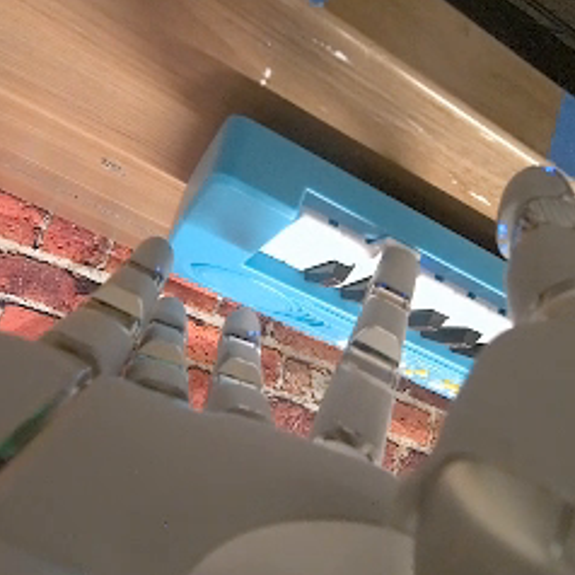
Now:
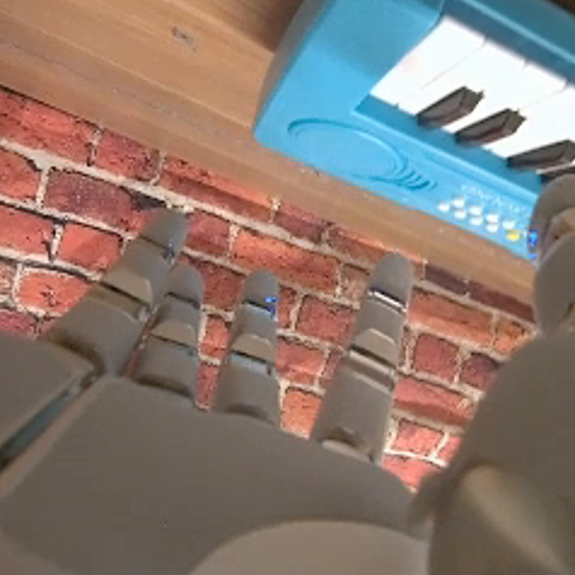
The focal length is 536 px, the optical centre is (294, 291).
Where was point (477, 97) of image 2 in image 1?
[348, 269]
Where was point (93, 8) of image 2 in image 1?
[29, 131]
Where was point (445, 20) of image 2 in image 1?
[305, 215]
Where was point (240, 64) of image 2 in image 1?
[165, 191]
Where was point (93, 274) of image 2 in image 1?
hidden
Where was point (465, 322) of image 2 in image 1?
[402, 419]
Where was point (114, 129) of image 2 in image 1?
[63, 215]
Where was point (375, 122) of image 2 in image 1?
[264, 275]
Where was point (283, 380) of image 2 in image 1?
hidden
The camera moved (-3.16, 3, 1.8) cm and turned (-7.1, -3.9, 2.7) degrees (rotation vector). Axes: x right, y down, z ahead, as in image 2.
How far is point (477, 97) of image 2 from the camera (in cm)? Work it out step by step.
Same point in image 1: (348, 269)
Lens distortion: small, but non-square pixels can throw off triangulation
Depth by eye ≈ 19.9 cm
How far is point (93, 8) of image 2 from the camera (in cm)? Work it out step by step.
Same point in image 1: (29, 131)
Lens distortion: small, but non-square pixels can throw off triangulation
Depth by eye ≈ 34.3 cm
